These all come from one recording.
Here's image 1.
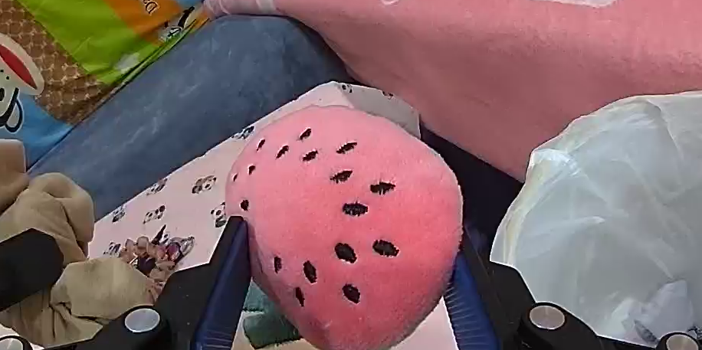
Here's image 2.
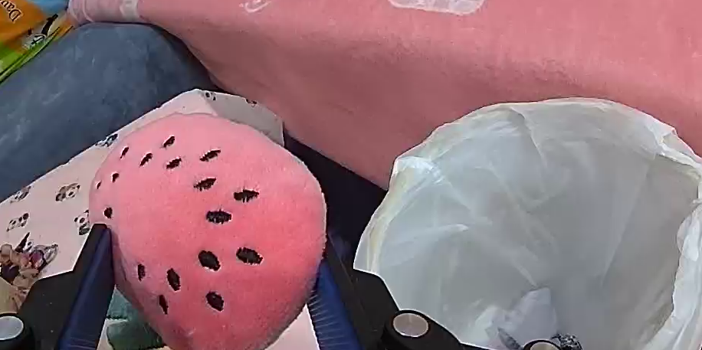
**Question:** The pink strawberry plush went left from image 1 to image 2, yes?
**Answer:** Yes

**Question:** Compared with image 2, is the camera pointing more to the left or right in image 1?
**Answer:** Left

